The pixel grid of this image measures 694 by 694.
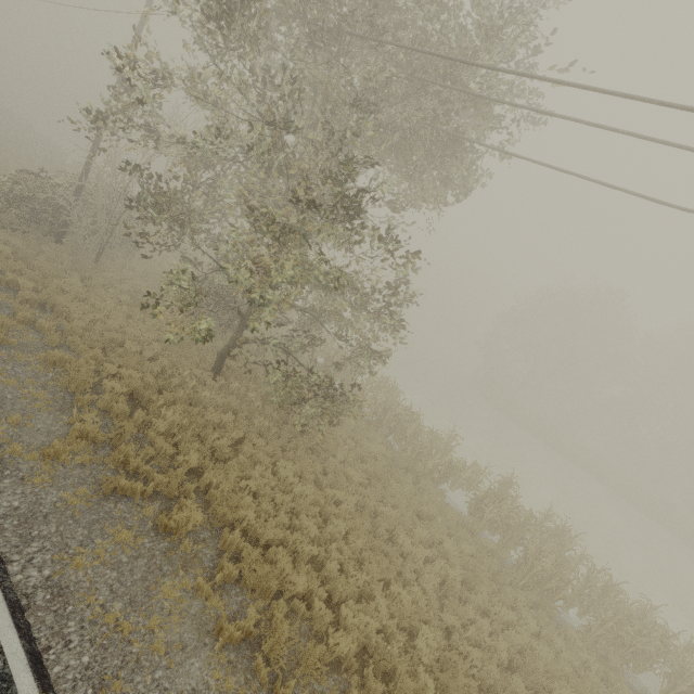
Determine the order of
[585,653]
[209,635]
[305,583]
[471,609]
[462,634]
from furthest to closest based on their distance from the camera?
[585,653], [471,609], [462,634], [305,583], [209,635]

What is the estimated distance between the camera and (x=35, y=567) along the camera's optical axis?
216 inches

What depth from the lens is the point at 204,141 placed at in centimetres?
752

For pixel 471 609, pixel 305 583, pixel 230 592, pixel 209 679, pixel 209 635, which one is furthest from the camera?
pixel 471 609

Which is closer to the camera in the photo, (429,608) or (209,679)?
(209,679)

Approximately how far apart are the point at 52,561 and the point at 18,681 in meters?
1.71

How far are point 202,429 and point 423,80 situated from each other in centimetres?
1047

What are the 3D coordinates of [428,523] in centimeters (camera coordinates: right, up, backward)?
(261, -562, -1107)

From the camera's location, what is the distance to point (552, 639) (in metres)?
9.48

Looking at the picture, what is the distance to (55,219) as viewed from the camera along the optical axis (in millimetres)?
16328

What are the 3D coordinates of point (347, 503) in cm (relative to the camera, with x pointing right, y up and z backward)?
(2, -475, -1052)

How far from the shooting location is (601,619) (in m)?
10.3

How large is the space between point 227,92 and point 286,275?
5433 mm

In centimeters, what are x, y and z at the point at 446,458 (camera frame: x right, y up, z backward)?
(438, -490, -1531)

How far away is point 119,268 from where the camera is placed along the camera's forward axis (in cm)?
1784

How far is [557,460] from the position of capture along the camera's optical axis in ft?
99.2

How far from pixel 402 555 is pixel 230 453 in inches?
230

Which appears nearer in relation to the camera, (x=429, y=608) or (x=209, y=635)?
(x=209, y=635)

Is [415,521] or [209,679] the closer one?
[209,679]

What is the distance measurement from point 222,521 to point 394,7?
12561 mm

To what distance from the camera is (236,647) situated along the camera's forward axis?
591cm
